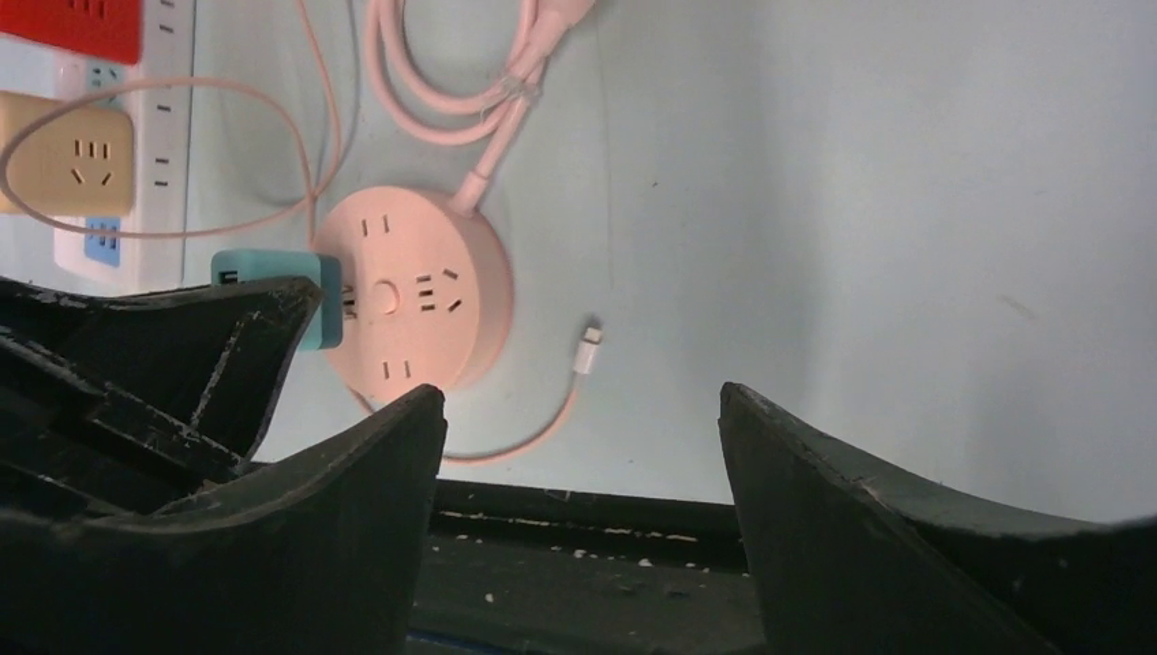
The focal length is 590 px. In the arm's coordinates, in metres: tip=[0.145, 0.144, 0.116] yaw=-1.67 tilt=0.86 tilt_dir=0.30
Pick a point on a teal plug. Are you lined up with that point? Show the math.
Teal plug: pixel (239, 265)
Spot straight below the gripper: (685, 345)
Offset right in the picture ≈ -0.149 m
Offset up in the picture ≈ 0.032 m
Picture right, in the arm's axes = (cos(yaw), sin(yaw)) = (cos(-1.67), sin(-1.67)) = (-0.099, -0.995)
Picture up, in the arm's axes = (-sin(yaw), cos(yaw)) = (0.995, -0.099)
Move = offset right × picture right + offset up × picture up = -0.149 × (-0.099, -0.995) + 0.032 × (0.995, -0.099) = (0.047, 0.145) m
Goal = tip + move = (0.145, 0.144) + (0.047, 0.145) = (0.192, 0.289) m
Distance to move = √(0.047² + 0.145²) = 0.152 m
Lined up (within 0.02 m)? 0.152 ≥ 0.02, so no
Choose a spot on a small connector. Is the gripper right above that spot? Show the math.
Small connector: pixel (592, 337)
Spot straight below the gripper: (685, 345)
Offset right in the picture ≈ -0.040 m
Offset up in the picture ≈ 0.001 m
Picture right, in the arm's axes = (cos(yaw), sin(yaw)) = (cos(-1.67), sin(-1.67)) = (-0.099, -0.995)
Picture up, in the arm's axes = (-sin(yaw), cos(yaw)) = (0.995, -0.099)
Move = offset right × picture right + offset up × picture up = -0.040 × (-0.099, -0.995) + 0.001 × (0.995, -0.099) = (0.005, 0.040) m
Goal = tip + move = (0.145, 0.144) + (0.005, 0.040) = (0.150, 0.184) m
Distance to move = √(0.005² + 0.040²) = 0.040 m
Lined up (within 0.02 m)? 0.040 ≥ 0.02, so no
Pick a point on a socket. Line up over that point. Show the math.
Socket: pixel (150, 272)
Spot straight below the gripper: (685, 345)
Offset right in the picture ≈ -0.313 m
Offset up in the picture ≈ 0.028 m
Picture right, in the arm's axes = (cos(yaw), sin(yaw)) = (cos(-1.67), sin(-1.67)) = (-0.099, -0.995)
Picture up, in the arm's axes = (-sin(yaw), cos(yaw)) = (0.995, -0.099)
Move = offset right × picture right + offset up × picture up = -0.313 × (-0.099, -0.995) + 0.028 × (0.995, -0.099) = (0.059, 0.309) m
Goal = tip + move = (0.145, 0.144) + (0.059, 0.309) = (0.204, 0.453) m
Distance to move = √(0.059² + 0.309²) = 0.315 m
Lined up already (within 0.02 m)? 0.315 ≥ 0.02, so no
